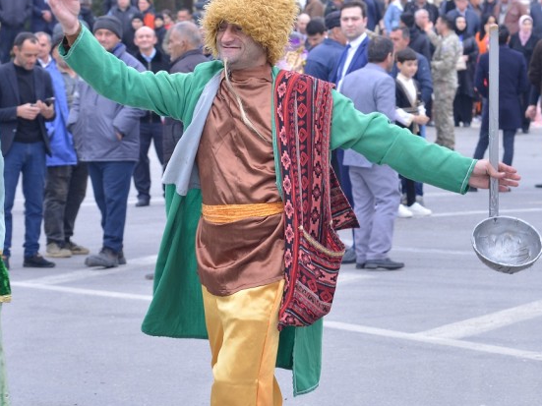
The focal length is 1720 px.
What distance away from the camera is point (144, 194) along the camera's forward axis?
56.3 feet

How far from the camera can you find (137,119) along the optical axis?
13039mm

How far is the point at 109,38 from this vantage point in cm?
1297

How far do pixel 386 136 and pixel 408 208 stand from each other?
10259mm

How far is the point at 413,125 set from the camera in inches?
563

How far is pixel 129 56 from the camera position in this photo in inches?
560

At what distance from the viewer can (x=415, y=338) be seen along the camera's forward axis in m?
10.1

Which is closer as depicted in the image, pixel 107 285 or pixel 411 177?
pixel 411 177

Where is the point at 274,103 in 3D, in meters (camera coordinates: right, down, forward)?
(0.01, -0.36, 6.16)

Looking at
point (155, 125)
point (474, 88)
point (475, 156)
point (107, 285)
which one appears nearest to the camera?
point (107, 285)

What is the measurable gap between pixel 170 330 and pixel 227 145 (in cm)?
75

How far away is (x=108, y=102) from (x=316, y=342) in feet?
23.0

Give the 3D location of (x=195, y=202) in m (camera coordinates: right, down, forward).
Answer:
(-0.28, 0.00, 6.39)

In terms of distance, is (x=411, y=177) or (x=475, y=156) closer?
(x=411, y=177)

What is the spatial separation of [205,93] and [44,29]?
21.5 meters

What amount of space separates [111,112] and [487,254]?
739cm

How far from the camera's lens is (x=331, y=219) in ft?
20.6

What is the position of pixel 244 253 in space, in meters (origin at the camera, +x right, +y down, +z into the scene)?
(-0.09, 0.18, 6.12)

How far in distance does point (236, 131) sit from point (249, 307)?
0.64m

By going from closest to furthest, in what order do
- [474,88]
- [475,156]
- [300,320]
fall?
[300,320] < [475,156] < [474,88]

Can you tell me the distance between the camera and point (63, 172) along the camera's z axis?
13671 mm

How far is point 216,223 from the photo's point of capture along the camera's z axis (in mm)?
6155
